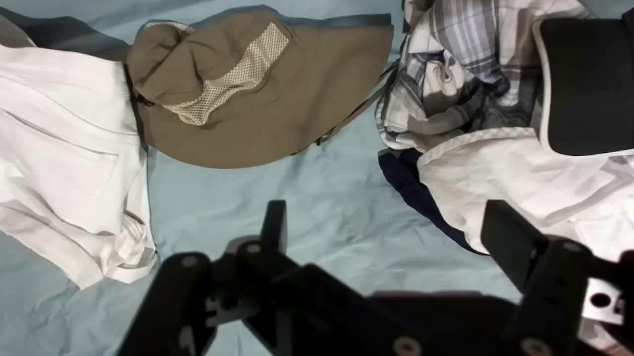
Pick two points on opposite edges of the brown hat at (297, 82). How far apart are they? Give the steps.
True span ≈ 27.3 cm
Edge pixels: (147, 101), (380, 72)
Apparent span = √((380 - 147)² + (101 - 72)²) = 235 px
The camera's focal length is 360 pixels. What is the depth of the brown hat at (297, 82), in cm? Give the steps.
Depth = focal length · true span / apparent span = 360 · 27.3 / 235 = 41.8 cm
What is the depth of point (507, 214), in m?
0.143
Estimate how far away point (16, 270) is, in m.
0.654
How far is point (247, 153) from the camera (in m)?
0.506
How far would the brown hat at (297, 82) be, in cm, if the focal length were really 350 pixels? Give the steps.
Depth = focal length · true span / apparent span = 350 · 27.3 / 235 = 40.7 cm
